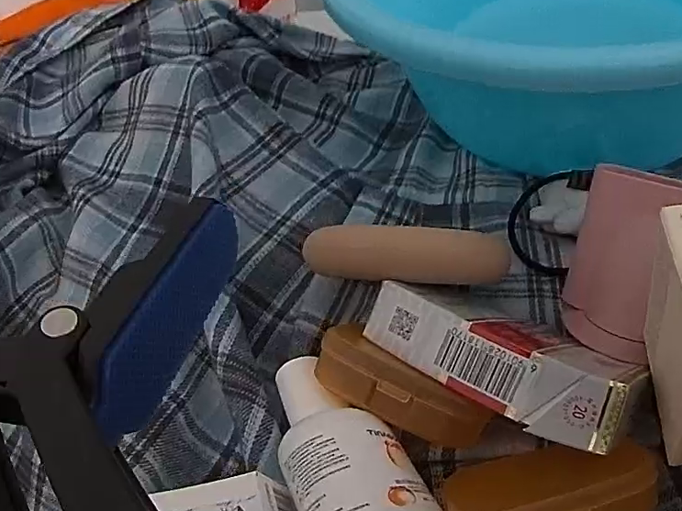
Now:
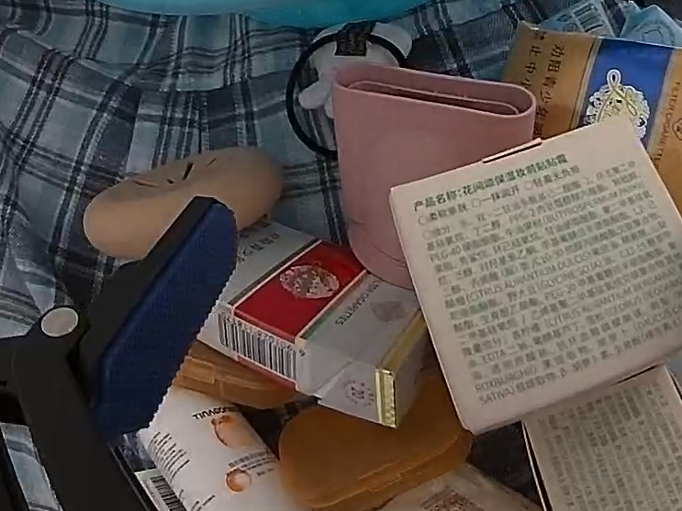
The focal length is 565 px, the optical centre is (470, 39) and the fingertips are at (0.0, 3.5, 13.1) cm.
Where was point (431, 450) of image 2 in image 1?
[626, 490]
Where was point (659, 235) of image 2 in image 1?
out of view
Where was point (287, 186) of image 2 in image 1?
[494, 286]
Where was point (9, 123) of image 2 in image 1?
[225, 161]
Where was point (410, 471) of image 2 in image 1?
[600, 509]
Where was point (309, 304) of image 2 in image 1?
[537, 341]
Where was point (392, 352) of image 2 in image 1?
[624, 376]
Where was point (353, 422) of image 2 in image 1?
[553, 453]
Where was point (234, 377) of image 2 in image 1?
[430, 399]
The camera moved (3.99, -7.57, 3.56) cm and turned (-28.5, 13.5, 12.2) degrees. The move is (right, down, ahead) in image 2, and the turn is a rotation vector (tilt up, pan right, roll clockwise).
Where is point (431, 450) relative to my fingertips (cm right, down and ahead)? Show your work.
In image 1: (626, 490)
Lens distortion: noticeable, but triangulation still works here
Without the rotation = (626, 490) rotated by (28.5, -13.5, -12.2) degrees = (515, 113)
Shift in y = 113 - 450 = -337 px
Pixels from centre = 113 - 39 = 74 px
Depth = (focal length * move down - pixels from centre * move ahead) / shift = (565 * (-7.57) - 74 * 3.56) / (-337) = (-4277.05 - 263.44) / (-337) = -4540.49 / (-337) = 13.5 cm
Right of the camera: about -1.1 cm
Down from the camera: about 12.3 cm
From the fingertips = (right, down, depth) - fingertips = (-1.1, 12.3, 13.5) - (0.0, 3.5, 13.1) = (-1.1, 8.8, 0.4) cm
Would the fingertips close on that exact spot? no
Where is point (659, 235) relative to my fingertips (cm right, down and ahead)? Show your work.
In image 1: out of view, so can't triangulate
Estimated depth: about 11.2 cm
Right of the camera: about 4.1 cm
Down from the camera: about 4.2 cm
From the fingertips = (right, down, depth) - fingertips = (4.1, 4.2, 11.2) - (0.0, 3.5, 13.1) = (4.1, 0.7, -1.9) cm
Would the fingertips close on that exact spot? maybe
